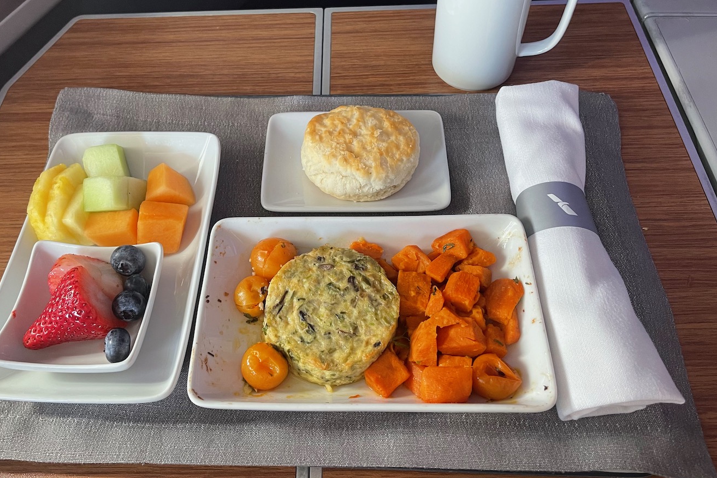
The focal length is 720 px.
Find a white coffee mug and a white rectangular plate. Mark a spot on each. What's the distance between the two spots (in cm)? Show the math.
White coffee mug: pixel (490, 13), depth ≈ 48.4 cm
White rectangular plate: pixel (341, 231), depth ≈ 44.0 cm
Difference across the image ≈ 17.7 cm
Depth difference = 48.4 − 44.0 = 4.4 cm
Distance = √(difference across the image² + depth difference²) = √(17.7² + 4.4²) = 18.2 cm
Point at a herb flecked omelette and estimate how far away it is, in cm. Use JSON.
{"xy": [331, 314], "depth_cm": 39.7}
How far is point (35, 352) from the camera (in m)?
0.416
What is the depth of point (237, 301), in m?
0.425
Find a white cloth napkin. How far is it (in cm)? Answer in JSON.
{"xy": [576, 267], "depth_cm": 41.3}
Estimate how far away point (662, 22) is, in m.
0.590
